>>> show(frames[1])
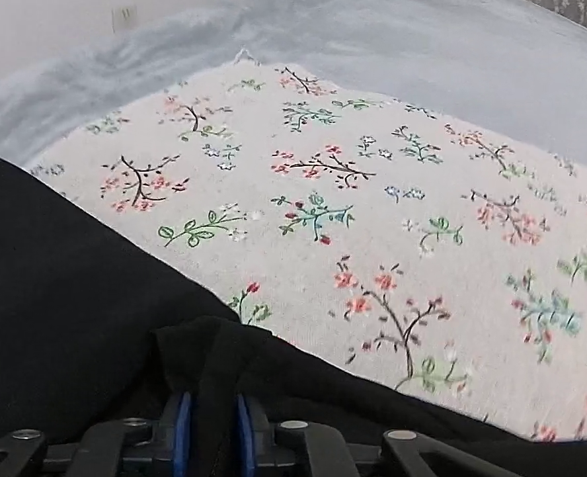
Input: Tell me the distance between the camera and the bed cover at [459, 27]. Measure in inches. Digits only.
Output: 24.4
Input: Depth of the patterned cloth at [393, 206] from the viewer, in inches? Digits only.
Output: 10.7
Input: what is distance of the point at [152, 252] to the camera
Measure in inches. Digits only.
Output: 9.2
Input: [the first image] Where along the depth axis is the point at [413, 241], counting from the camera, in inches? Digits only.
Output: 9.9
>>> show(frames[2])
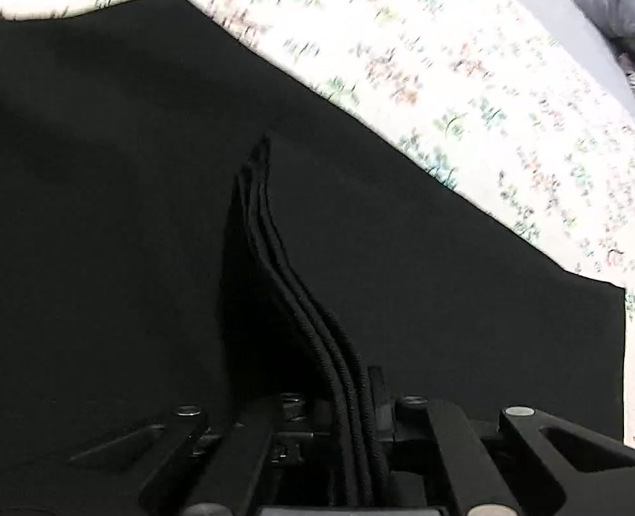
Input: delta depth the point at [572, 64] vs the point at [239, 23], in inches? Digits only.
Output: 12.3
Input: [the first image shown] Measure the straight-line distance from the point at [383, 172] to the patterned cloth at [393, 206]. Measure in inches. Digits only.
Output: 1.3
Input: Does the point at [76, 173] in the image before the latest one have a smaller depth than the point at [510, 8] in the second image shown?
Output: yes
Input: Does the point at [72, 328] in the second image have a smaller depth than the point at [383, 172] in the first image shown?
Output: yes
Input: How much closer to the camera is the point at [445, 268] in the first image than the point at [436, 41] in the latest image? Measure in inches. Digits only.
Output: 3.8
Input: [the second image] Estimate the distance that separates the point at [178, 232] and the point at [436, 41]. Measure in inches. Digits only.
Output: 10.5
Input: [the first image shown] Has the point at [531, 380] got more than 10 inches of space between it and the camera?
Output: no
